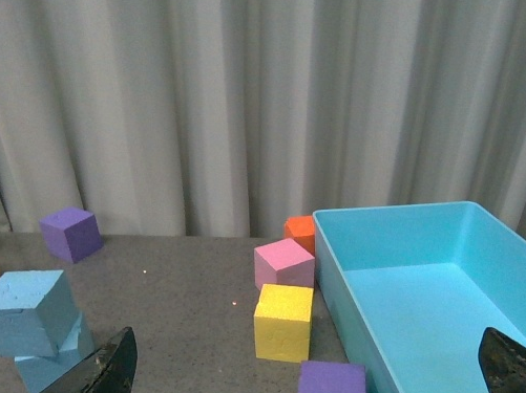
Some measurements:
If someone wrongly assumed the purple foam cube at (69,230) and the blue block at (27,313) were equally far from the camera, would they overestimate or underestimate how big the purple foam cube at (69,230) is compared with the blue block at (27,313)? underestimate
Suppose the picture is rotated 270 degrees clockwise. Is the blue block at (27,313) then in the top or bottom half? bottom
To move the turquoise bin at (417,277) toward the frame edge it is already nearest, should the wrist yaw right or left? left
A gripper starting at the camera moves straight at a fixed speed. Which of the blue block at (27,313) or the purple foam cube at (69,230) takes more time to reach? the purple foam cube
